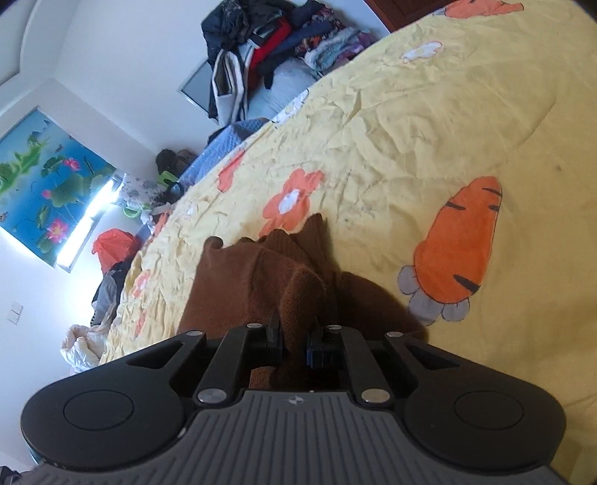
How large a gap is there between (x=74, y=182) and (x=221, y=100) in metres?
1.729

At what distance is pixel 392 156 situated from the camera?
0.676 feet

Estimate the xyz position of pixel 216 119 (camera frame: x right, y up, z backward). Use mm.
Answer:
(-754, 1274, -2424)

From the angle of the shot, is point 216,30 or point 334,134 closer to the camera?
point 334,134

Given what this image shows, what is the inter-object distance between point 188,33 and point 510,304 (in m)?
2.652

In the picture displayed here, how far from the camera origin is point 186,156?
273.1 centimetres

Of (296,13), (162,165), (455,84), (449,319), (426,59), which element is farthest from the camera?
(162,165)

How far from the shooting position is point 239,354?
0.074 meters

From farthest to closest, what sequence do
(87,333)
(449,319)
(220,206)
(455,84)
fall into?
(87,333) → (220,206) → (455,84) → (449,319)

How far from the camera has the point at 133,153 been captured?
2597 mm

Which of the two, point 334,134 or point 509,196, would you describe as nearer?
point 509,196

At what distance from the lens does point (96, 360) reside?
0.683 m

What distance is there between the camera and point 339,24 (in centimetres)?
138.3

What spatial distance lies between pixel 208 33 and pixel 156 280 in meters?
1.868

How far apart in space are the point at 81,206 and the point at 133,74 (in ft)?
4.545

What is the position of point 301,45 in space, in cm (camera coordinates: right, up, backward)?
(4.8, 133.6, -145.5)

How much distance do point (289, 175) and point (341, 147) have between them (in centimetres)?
8.4

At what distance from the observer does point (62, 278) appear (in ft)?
5.662

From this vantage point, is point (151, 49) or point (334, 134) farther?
point (151, 49)

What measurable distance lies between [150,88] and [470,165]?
2955mm

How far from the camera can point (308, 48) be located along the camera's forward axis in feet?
4.789

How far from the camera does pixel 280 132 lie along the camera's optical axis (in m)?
0.454

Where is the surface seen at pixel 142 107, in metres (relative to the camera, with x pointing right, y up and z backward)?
(-1.596, 1.502, -2.325)
